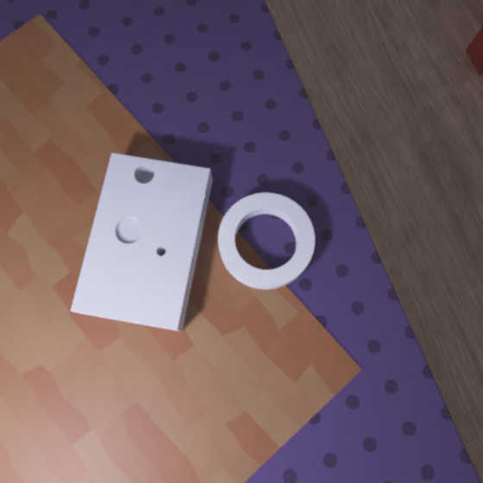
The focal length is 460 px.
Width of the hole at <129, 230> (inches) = 1.3
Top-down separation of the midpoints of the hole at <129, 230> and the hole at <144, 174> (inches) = 2.8
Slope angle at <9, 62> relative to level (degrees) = 0
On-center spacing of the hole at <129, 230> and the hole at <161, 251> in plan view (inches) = 1.8
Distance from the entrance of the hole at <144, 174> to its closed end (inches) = 0.9
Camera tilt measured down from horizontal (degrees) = 76
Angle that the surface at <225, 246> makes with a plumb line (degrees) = 90
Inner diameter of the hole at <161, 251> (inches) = 0.4
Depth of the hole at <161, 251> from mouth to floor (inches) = 0.8
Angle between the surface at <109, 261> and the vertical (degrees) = 90
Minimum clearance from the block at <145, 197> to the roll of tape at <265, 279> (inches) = 0.9
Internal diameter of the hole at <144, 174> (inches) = 0.9
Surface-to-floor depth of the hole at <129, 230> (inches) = 0.2
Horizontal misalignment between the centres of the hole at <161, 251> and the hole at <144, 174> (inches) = 3.9
